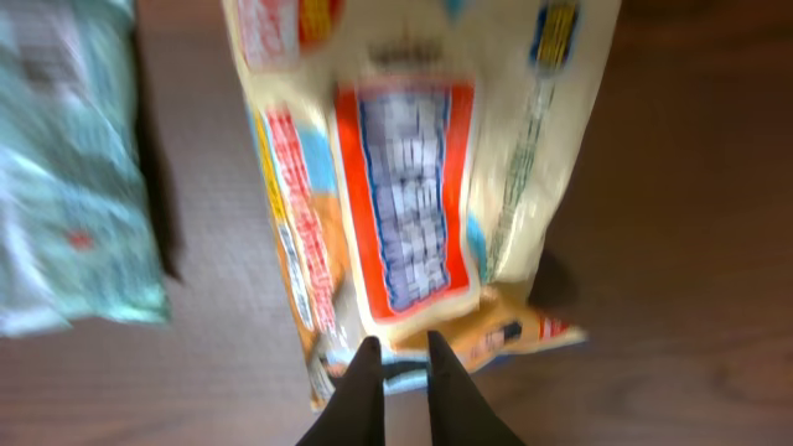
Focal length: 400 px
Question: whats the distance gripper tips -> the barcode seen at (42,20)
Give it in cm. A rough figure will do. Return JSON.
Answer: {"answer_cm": 14}

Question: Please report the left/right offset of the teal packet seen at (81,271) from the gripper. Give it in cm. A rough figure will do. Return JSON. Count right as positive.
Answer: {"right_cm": -10}

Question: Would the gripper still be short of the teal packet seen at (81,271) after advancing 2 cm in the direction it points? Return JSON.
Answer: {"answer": true}

